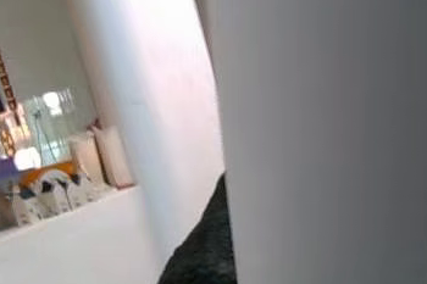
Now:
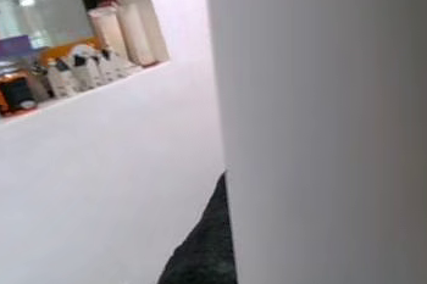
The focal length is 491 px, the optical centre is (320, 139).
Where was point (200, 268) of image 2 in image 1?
on the gripper
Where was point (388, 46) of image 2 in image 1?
out of view
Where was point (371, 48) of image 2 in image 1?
out of view
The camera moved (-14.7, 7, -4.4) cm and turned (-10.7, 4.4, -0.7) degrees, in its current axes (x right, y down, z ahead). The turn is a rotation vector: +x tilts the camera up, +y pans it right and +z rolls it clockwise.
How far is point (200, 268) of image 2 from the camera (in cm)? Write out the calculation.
Match in image 1: it moves with the camera, so can't triangulate
Estimated depth ≈ 7.9 cm
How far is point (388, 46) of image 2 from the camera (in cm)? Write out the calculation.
Match in image 1: out of view, so can't triangulate
Estimated depth ≈ 5.0 cm
